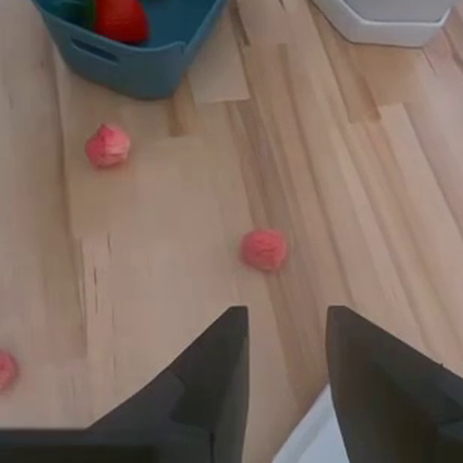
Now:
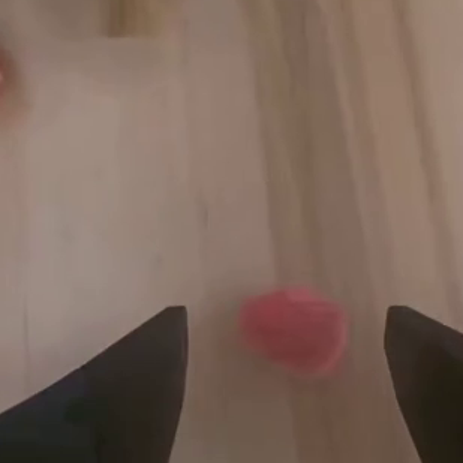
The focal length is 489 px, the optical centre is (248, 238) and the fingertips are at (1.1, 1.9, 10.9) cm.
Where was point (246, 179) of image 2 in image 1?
[237, 193]
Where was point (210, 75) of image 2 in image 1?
[217, 152]
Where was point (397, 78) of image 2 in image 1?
[300, 152]
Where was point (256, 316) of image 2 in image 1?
[246, 244]
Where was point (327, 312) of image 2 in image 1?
[277, 237]
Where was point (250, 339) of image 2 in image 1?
[245, 255]
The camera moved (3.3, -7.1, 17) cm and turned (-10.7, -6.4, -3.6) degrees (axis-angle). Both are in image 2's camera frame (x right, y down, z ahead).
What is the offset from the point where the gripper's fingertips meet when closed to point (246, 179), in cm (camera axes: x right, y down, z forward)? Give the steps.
Same point in image 1: (237, 193)
Lens distortion: small
With the camera's turn undone = (237, 193) rotated by (10.7, 6.4, 3.6) degrees = (298, 99)
Shift in y = 99 - 179 = -80 px
Pixels from centre = 99 - 238 = -139 px
Depth = (focal length * move down - pixels from centre * move ahead) / shift = (489 * (-7.1) - (-139) * 17) / (-80) = (-3471.9 - (-2363)) / (-80) = -1108.9 / (-80) = 13.9 cm
Right of the camera = (x - centre x) * depth / focal length = (246 - 248) * 13.9 / 489 = -0.1 cm
Down from the camera = (y - centre y) * depth / focal length = (179 - 238) * 13.9 / 489 = -1.7 cm
From the fingertips = (right, down, depth) - fingertips = (-0.1, -1.7, 13.9) - (1.1, 1.9, 10.9) = (-1.2, -3.6, 3.0) cm
Between the fingers? no
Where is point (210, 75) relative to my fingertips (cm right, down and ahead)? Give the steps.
Same point in image 1: (217, 152)
Lens distortion: small
With the camera's turn undone = (217, 152) rotated by (10.7, 6.4, 3.6) degrees = (280, 53)
Shift in x = 280 - 210 = 70 px
Pixels from centre = 280 - 248 = 32 px
Depth = (focal length * move right - pixels from centre * move ahead) / shift = (489 * 3.3 - 32 * 17) / 70 = (1613.7 - 544) / 70 = 1069.7 / 70 = 15.3 cm
Right of the camera = (x - centre x) * depth / focal length = (210 - 248) * 15.3 / 489 = -1.2 cm
Down from the camera = (y - centre y) * depth / focal length = (75 - 238) * 15.3 / 489 = -5.1 cm
From the fingertips = (right, down, depth) - fingertips = (-1.2, -5.1, 15.3) - (1.1, 1.9, 10.9) = (-2.3, -7.0, 4.4) cm
Between the fingers? no
